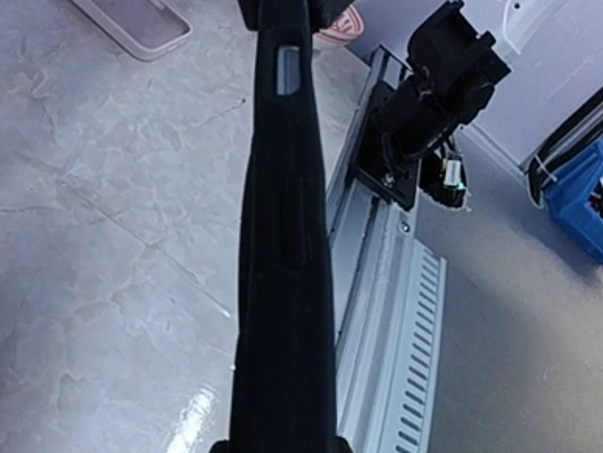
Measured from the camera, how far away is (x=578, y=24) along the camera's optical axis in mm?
625

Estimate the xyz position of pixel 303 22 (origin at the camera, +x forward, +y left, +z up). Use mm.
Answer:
(121, -1, 47)

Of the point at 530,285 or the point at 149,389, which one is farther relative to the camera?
the point at 530,285

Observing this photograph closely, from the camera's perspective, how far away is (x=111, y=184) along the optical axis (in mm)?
313

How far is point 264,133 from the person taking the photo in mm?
98

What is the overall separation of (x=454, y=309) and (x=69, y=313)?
312 mm

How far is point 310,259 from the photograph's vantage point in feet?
0.263

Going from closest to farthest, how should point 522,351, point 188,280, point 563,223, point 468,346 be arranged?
1. point 188,280
2. point 468,346
3. point 522,351
4. point 563,223

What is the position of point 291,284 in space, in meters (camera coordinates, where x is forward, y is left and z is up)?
(0.077, 0.001, -0.008)

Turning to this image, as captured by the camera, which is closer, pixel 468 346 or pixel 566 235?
pixel 468 346

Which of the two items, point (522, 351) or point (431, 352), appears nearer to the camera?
point (431, 352)

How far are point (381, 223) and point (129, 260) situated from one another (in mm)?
230

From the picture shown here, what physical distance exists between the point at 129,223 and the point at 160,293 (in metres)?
0.047

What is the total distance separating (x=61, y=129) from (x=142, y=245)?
3.55 inches

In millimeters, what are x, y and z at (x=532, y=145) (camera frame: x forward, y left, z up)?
(745, -336, 113)

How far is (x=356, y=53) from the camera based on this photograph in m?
0.668

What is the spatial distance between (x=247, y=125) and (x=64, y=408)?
0.270 metres

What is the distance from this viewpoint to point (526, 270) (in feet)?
1.890

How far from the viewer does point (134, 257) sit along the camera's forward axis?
0.969 feet

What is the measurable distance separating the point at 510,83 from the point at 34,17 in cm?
59.9

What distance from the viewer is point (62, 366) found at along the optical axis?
0.234 metres

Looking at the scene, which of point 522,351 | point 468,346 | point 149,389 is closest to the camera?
point 149,389

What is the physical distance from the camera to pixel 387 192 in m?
0.477
